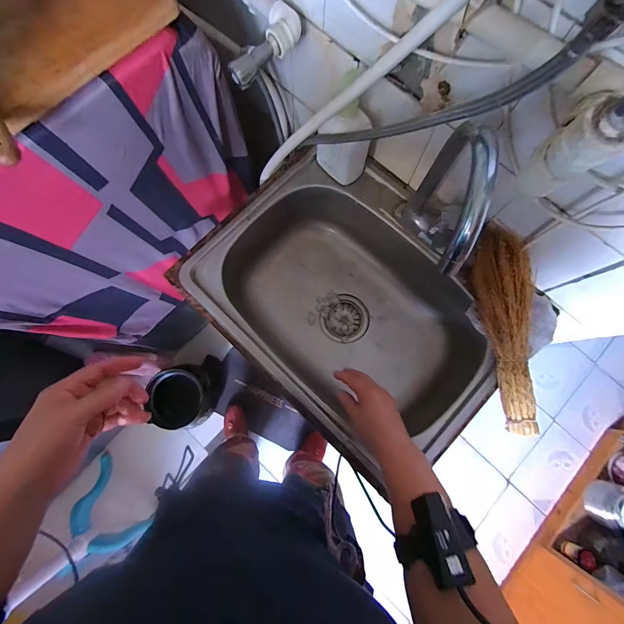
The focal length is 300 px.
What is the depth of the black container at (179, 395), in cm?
104.6
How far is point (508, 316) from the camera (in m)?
0.438
